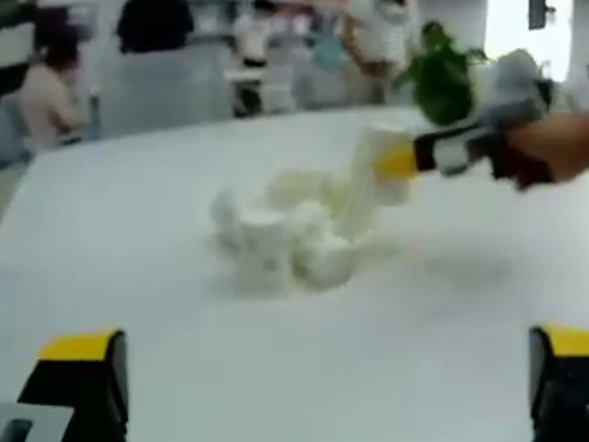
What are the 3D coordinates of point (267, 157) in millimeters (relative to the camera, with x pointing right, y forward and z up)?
(-64, 814, 147)

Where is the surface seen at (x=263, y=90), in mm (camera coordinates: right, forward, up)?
(-259, 2736, 1049)

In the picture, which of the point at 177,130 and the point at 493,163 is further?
the point at 177,130

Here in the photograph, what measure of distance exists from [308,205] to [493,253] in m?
0.266

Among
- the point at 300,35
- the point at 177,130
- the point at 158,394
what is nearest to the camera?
the point at 158,394

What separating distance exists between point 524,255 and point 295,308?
32.9cm

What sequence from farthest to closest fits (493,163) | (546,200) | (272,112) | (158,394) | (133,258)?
(272,112) > (546,200) > (133,258) > (493,163) > (158,394)

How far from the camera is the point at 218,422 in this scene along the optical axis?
239 millimetres

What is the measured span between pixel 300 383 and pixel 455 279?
22.9 cm

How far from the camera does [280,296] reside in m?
0.379

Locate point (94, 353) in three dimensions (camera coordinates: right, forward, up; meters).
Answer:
(-0.064, 0.094, -0.043)

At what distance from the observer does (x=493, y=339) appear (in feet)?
0.981

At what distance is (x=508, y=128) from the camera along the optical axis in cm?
29.2

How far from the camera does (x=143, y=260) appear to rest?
434 mm

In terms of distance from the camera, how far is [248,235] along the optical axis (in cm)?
35.6

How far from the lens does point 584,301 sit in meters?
0.321

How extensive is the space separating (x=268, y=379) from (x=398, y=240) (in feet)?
0.929

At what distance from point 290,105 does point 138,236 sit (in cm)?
237.0

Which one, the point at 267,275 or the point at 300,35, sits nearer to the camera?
the point at 267,275

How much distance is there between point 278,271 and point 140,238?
0.235 meters

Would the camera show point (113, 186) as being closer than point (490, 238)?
No

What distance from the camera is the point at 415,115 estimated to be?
1331mm

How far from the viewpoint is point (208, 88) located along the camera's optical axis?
3.674 feet
